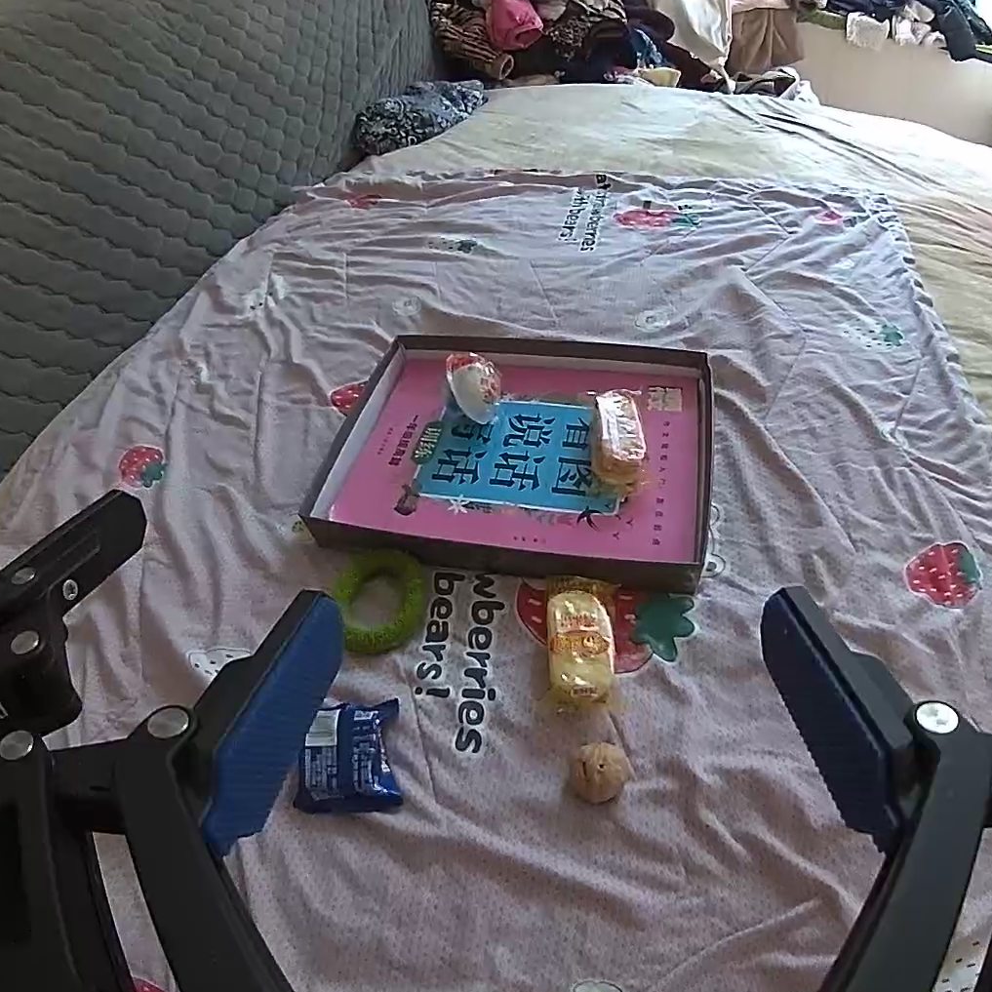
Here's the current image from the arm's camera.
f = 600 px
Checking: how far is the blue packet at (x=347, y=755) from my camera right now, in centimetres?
30.4 centimetres.

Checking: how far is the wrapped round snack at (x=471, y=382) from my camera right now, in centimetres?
50.4 centimetres.

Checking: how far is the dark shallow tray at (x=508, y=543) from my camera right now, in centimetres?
44.1 centimetres.

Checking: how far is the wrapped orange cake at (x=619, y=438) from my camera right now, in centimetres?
47.2 centimetres.

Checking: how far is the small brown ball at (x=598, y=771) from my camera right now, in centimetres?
28.9 centimetres.

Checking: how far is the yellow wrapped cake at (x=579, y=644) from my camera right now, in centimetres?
35.2 centimetres.

